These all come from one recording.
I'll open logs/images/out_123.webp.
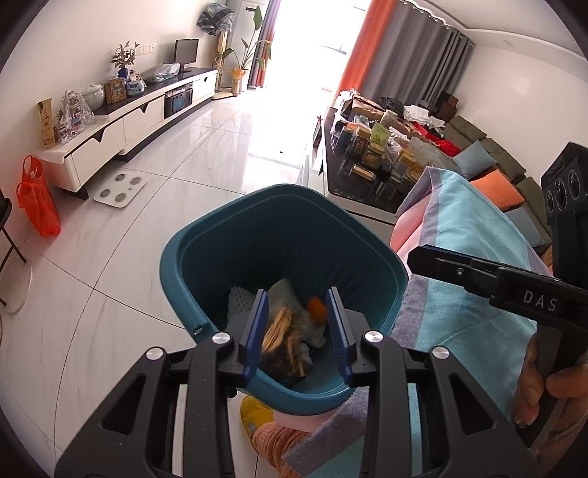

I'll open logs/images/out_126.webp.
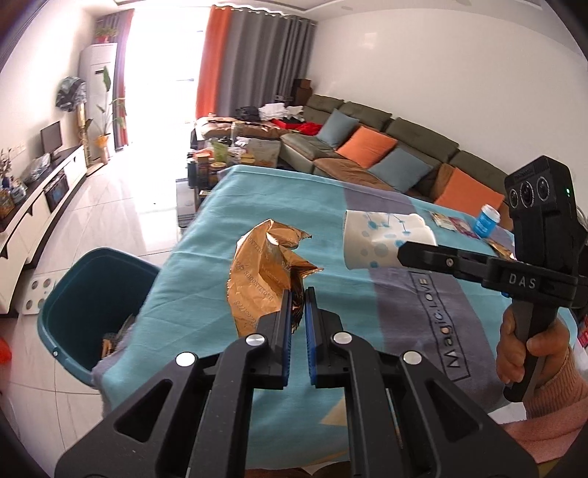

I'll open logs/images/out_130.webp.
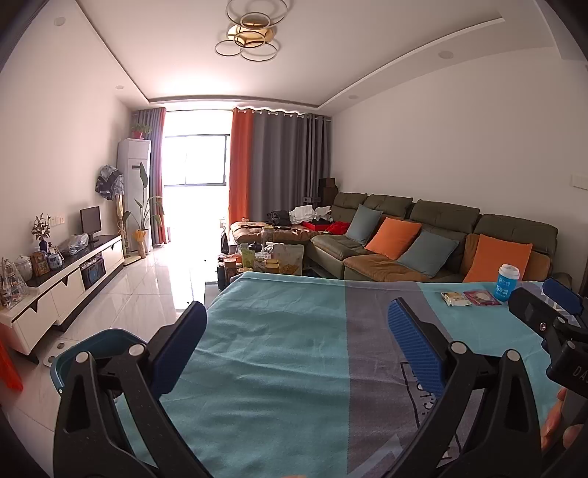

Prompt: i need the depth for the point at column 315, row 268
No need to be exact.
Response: ~2.19 meters

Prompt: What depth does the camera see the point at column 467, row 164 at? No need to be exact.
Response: ~1.33 meters

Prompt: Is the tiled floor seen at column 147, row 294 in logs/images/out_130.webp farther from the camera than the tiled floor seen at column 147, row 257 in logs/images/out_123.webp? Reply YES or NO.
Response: YES

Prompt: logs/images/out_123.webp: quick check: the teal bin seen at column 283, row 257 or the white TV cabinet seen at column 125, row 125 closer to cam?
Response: The teal bin

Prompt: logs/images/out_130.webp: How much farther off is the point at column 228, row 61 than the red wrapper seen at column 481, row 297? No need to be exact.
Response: ~1.43 meters

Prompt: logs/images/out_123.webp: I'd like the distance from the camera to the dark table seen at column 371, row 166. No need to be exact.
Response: ~0.88 meters

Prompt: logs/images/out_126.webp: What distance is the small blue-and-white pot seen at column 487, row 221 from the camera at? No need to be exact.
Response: ~0.39 meters

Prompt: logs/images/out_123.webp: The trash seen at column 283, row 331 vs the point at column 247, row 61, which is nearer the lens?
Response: The trash seen at column 283, row 331

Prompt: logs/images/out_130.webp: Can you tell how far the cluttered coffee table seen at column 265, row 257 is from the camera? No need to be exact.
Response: ~1.12 meters

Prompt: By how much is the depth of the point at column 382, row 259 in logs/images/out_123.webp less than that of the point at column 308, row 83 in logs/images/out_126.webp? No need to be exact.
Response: 2.53 meters

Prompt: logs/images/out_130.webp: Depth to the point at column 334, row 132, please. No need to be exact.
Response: ~3.39 meters

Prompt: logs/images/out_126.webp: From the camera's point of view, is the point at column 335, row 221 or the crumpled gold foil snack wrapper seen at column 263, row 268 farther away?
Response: The point at column 335, row 221

